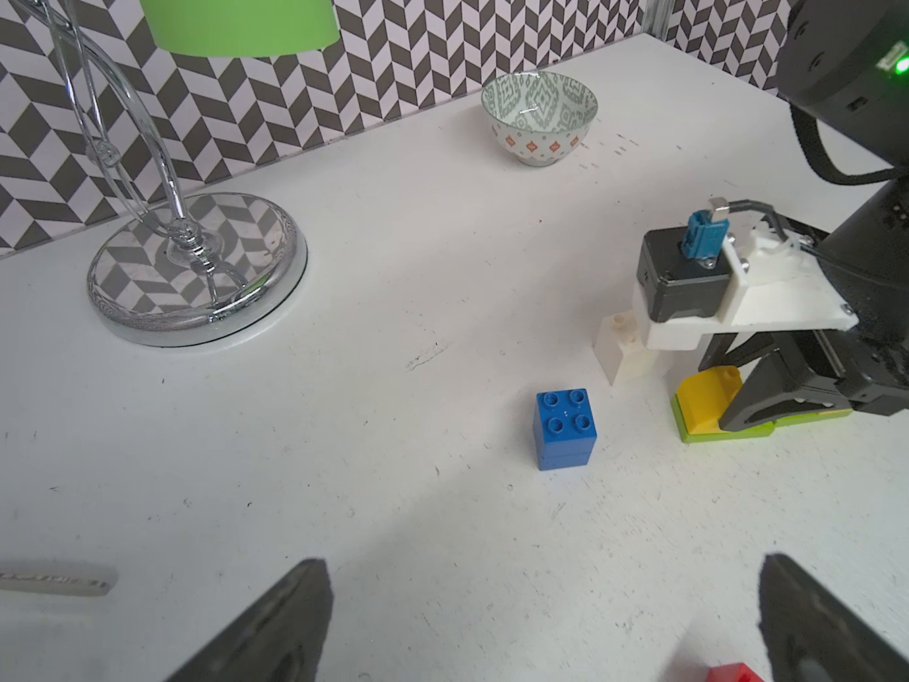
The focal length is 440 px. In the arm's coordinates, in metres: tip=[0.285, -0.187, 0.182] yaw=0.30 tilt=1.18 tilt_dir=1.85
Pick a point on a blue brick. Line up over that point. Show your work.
Blue brick: pixel (564, 432)
Where the gripper would land: (503, 652)
Gap right in the image ~ 0.033 m
Gap up in the image ~ 0.093 m
Image right, in the arm's axes = (cos(yaw), sin(yaw)) = (cos(0.30), sin(0.30)) = (0.955, 0.296)
Image up, in the arm's axes = (-sin(yaw), cos(yaw)) = (-0.296, 0.955)
Move = gap right * image right + gap up * image up = 0.033 * (0.955, 0.296) + 0.093 * (-0.296, 0.955) = (0.004, 0.099) m
Goal = tip + move = (0.285, -0.187) + (0.004, 0.099) = (0.289, -0.088) m
Distance to move = sqrt(0.004**2 + 0.099**2) = 0.099 m
Lined up before moving (within 0.02 m)? 0.099 >= 0.02, so no
